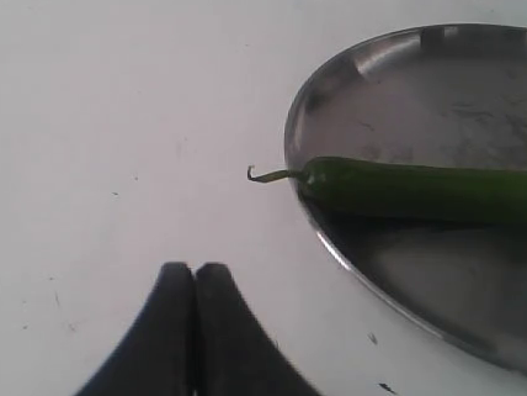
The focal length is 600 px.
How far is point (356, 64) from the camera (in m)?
0.387
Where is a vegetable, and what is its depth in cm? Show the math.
Location: (422, 191)
Opposite edges: (397, 219), (401, 164)
Size in pixels = sqrt((401 - 397)^2 + (219 - 164)^2) = 55 px
Actual size: about 2.6 cm
Distance from the camera = focal length * actual size / size in pixels = 600 * 2.6 / 55 = 28.4 cm
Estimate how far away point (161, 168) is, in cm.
32.7
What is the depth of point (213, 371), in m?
0.079
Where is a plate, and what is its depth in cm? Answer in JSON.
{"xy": [435, 75], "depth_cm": 38.9}
